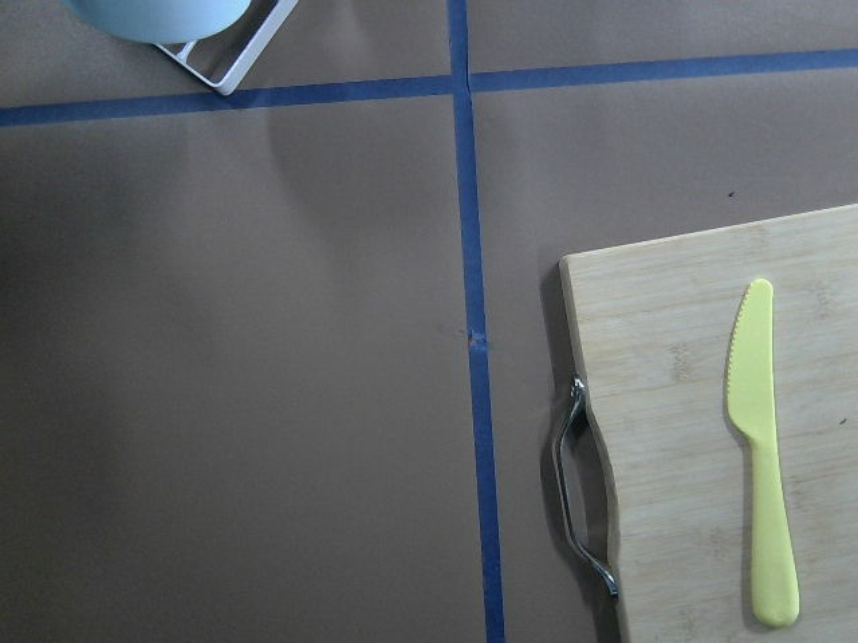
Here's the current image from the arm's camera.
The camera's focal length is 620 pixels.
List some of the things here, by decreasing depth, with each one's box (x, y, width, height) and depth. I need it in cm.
white rack: [156, 0, 142, 95]; 31.3 cm
wooden cutting board: [560, 206, 298, 437]; 30.8 cm
yellow plastic knife: [727, 279, 72, 348]; 30.6 cm

